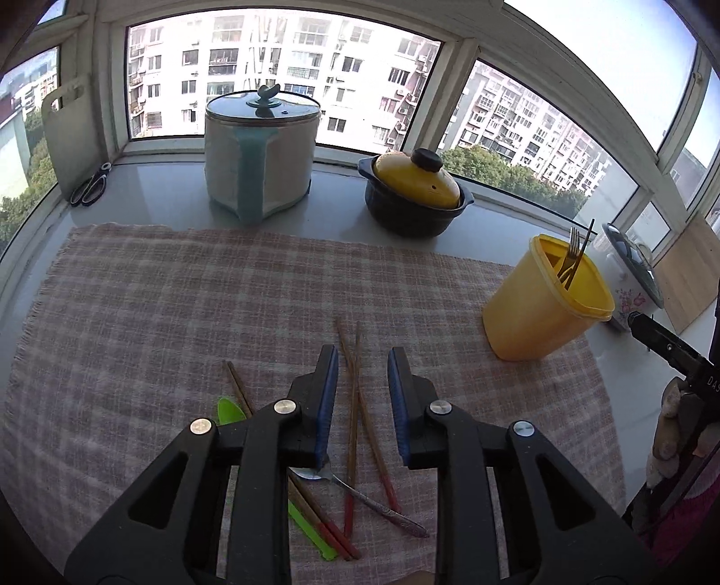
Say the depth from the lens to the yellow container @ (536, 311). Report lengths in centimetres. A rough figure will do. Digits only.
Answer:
26
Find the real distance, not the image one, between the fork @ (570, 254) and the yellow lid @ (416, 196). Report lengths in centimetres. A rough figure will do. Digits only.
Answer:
23
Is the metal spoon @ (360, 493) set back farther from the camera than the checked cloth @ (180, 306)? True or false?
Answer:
False.
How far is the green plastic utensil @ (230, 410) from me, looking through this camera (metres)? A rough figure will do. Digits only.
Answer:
0.21
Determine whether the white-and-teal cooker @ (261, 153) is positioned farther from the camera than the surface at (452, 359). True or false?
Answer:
False.
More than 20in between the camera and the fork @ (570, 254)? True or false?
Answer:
False.
